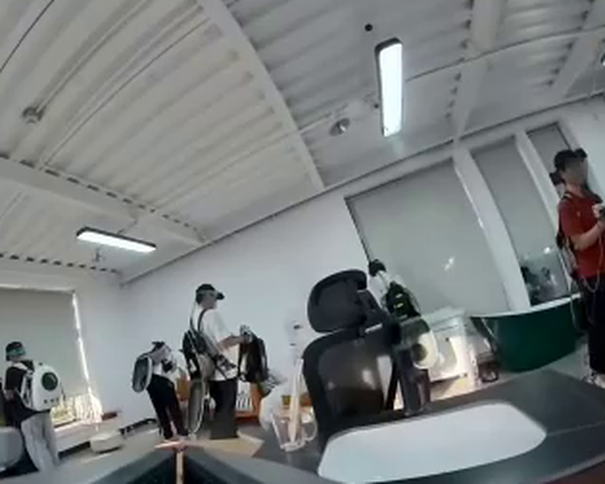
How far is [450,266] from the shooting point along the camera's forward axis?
3.873 meters

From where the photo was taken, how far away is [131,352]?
407.5 centimetres

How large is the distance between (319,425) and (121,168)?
2.702 meters

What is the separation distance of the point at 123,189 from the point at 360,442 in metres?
3.066

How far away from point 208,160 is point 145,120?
35.40 inches

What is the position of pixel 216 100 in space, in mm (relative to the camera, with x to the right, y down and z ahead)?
(-619, -1164, 2263)

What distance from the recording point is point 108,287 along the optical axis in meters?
4.160

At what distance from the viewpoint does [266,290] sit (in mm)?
4120

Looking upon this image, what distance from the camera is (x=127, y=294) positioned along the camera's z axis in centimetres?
441.5

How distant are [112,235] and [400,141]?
3.685m

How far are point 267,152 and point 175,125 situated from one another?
1113 mm

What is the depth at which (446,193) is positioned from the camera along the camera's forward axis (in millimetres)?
4052

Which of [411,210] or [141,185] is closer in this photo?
[141,185]

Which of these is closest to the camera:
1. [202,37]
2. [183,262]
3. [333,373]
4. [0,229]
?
[333,373]

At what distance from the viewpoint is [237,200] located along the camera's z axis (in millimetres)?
3933

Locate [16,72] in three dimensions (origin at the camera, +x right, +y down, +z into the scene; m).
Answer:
(-1.549, -1.182, 1.132)

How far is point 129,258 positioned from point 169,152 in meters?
2.456

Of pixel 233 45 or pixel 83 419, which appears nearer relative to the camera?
pixel 233 45

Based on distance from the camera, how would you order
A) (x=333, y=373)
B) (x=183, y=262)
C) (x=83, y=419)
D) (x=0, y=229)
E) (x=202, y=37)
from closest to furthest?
(x=333, y=373)
(x=202, y=37)
(x=0, y=229)
(x=83, y=419)
(x=183, y=262)

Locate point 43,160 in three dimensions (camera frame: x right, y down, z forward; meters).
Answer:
(-2.006, -0.812, 1.768)

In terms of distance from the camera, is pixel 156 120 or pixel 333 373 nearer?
pixel 333 373

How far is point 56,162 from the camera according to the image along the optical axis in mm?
1901

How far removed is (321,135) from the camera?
3.264 metres
